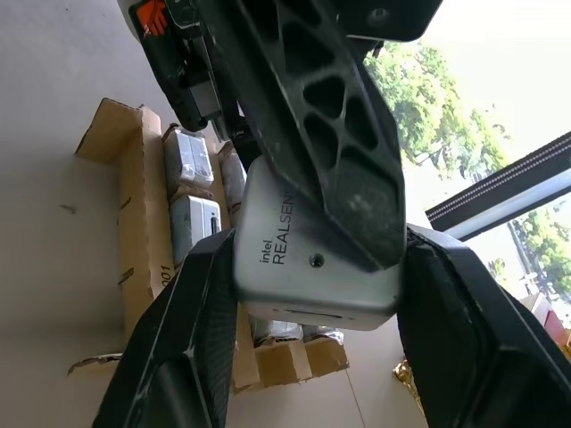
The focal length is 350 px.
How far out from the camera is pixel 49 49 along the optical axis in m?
0.274

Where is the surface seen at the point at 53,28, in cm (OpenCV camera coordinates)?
(-19.0, -15.3, 28.6)

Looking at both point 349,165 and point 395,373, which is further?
point 395,373

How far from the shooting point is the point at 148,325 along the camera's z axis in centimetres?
6.4

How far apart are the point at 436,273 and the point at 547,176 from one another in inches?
33.51

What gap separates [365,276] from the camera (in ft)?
0.257

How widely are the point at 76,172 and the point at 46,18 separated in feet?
0.504

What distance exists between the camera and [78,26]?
0.308 metres

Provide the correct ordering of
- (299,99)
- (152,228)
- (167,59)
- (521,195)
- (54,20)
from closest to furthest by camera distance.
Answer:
(299,99) < (167,59) < (152,228) < (54,20) < (521,195)

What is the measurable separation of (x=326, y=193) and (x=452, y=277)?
0.098 ft

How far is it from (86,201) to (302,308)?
0.659ft

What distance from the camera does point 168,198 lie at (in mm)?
220

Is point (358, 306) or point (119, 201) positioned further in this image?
point (119, 201)

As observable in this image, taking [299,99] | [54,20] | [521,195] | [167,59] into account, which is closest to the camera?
[299,99]

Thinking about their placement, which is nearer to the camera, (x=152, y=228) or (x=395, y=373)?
(x=152, y=228)

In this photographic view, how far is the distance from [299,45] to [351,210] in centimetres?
3.5

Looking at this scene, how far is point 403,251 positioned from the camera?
0.252ft

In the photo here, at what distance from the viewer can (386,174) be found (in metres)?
0.074

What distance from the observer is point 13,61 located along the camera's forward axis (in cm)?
24.7

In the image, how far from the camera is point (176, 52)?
0.414ft

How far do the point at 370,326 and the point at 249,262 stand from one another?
0.034m

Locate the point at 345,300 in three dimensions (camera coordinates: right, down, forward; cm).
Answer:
(1.4, 1.9, 7.8)

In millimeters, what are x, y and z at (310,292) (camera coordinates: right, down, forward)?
(6, 18, 80)
